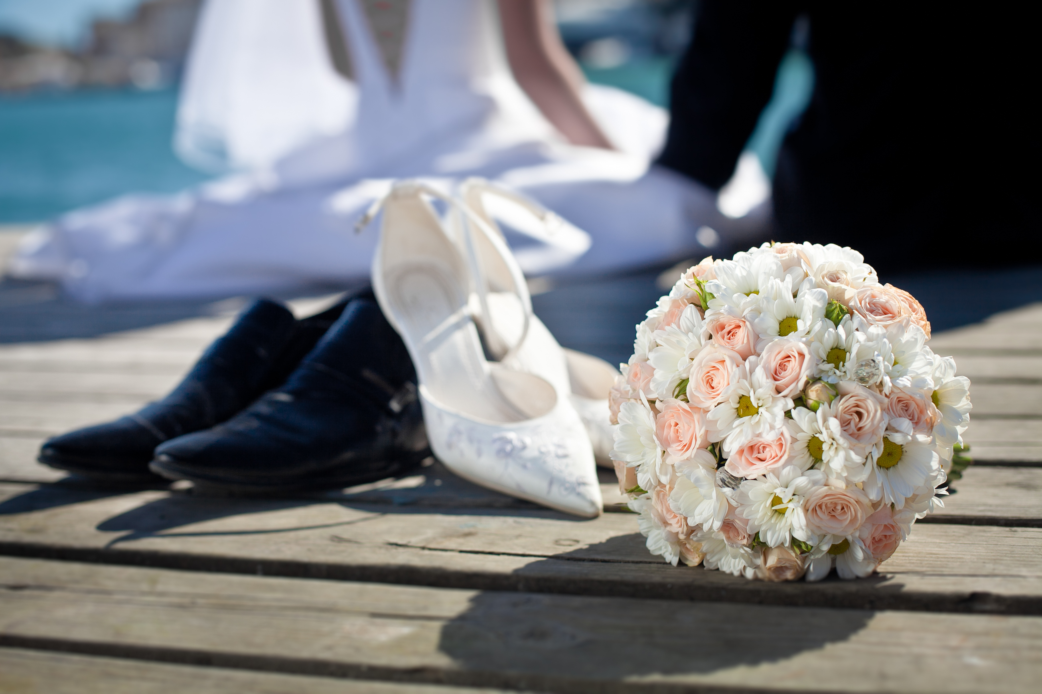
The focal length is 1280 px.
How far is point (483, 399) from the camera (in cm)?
93.5
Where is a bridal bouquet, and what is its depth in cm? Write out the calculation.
Pixel: (785, 415)
Edges: (619, 474), (950, 359)
Apparent size = √((950 - 619)² + (474 - 359)²) = 350 px
Physical size ≈ 18.7 cm
Depth = focal length × physical size / apparent size = 1280 × 18.7 / 350 = 68.4 cm
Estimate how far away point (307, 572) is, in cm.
76.1
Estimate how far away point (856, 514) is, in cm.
66.7
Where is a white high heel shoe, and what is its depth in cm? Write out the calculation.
Pixel: (460, 375)
Edges: (378, 203), (566, 512)
Apparent size = √((566 - 378)² + (512 - 203)²) = 362 px
Physical size ≈ 26.5 cm
Depth = focal length × physical size / apparent size = 1280 × 26.5 / 362 = 93.7 cm
